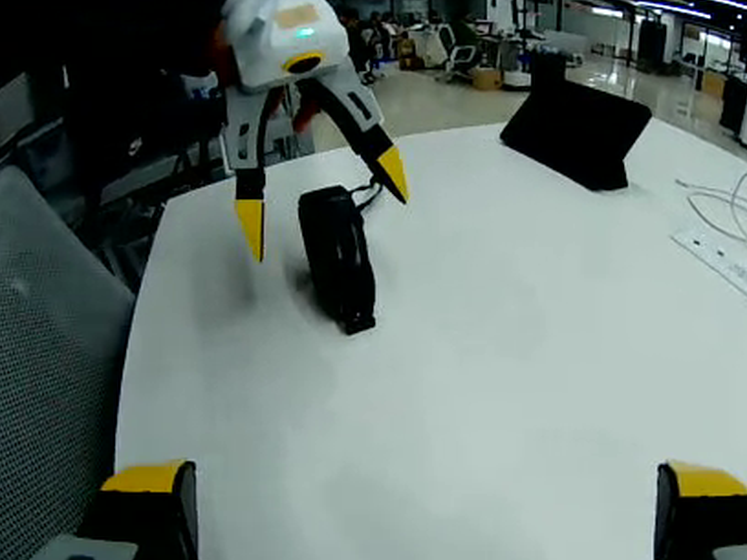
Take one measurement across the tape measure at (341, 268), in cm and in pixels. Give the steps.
True size ≈ 11.1 cm
Edge pixels: (324, 189), (355, 333)
Size in the image = sqrt((355 - 324)^2 + (333 - 189)^2) = 147 px
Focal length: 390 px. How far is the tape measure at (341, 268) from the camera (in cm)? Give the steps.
Distance from the camera = focal length * true size / size in the image = 390 * 11.1 / 147 = 29.4 cm
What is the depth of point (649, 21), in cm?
430.4
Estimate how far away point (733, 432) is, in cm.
19.3
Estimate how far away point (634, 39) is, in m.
4.543
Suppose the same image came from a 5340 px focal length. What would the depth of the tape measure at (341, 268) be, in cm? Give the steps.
Distance from the camera = focal length * true size / size in the image = 5340 * 11.1 / 147 = 403.2 cm
